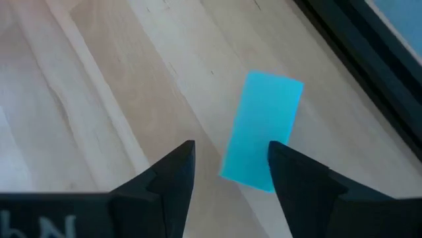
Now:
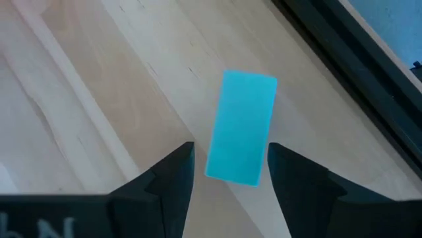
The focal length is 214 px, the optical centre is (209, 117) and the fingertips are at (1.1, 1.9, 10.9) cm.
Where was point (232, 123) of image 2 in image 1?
[252, 126]
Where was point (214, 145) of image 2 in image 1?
[230, 146]
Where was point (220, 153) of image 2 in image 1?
[236, 154]
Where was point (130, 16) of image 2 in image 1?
[155, 17]
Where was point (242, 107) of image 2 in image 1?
[264, 110]
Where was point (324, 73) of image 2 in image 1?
[348, 80]
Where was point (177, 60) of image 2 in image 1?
[199, 61]
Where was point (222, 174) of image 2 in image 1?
[237, 176]
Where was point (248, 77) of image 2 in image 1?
[272, 80]
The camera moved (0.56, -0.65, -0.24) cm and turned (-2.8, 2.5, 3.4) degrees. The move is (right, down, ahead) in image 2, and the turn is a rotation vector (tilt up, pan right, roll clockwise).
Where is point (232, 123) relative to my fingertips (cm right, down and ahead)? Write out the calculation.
Match in image 1: (252, 126)
Lens distortion: small
Without the rotation = (252, 126) rotated by (2.8, -2.5, -3.4) degrees = (242, 113)
Parallax in x = 242 - 232 = 10 px
Pixels from centre = 242 - 209 = 33 px
Depth = (focal length * move right - pixels from centre * move ahead) / parallax = (214 * 0.56 - 33 * (-0.24)) / 10 = (119.84 - (-7.92)) / 10 = 127.76 / 10 = 12.8 cm
Right of the camera = (x - centre x) * depth / focal length = (232 - 209) * 12.8 / 214 = 1.4 cm
Down from the camera = (y - centre y) * depth / focal length = (123 - 117) * 12.8 / 214 = 0.4 cm
From the fingertips = (right, down, depth) - fingertips = (1.4, 0.4, 12.8) - (1.1, 1.9, 10.9) = (0.3, -1.5, 1.9) cm
Would closing now pinch that exact spot? no
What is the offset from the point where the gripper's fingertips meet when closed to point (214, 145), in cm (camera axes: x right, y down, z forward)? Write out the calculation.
Match in image 1: (230, 146)
Lens distortion: small
Without the rotation = (230, 146) rotated by (2.8, -2.5, -3.4) degrees = (222, 134)
Parallax in y = 134 - 145 = -11 px
Pixels from centre = 134 - 117 = 17 px
Depth = (focal length * move down - pixels from centre * move ahead) / parallax = (214 * (-0.65) - 17 * (-0.24)) / (-11) = (-139.1 - (-4.08)) / (-11) = -135.02 / (-11) = 12.3 cm
Right of the camera = (x - centre x) * depth / focal length = (214 - 209) * 12.3 / 214 = 0.3 cm
Down from the camera = (y - centre y) * depth / focal length = (145 - 117) * 12.3 / 214 = 1.6 cm
From the fingertips = (right, down, depth) - fingertips = (0.3, 1.6, 12.3) - (1.1, 1.9, 10.9) = (-0.8, -0.3, 1.4) cm
Would closing now pinch that exact spot? maybe
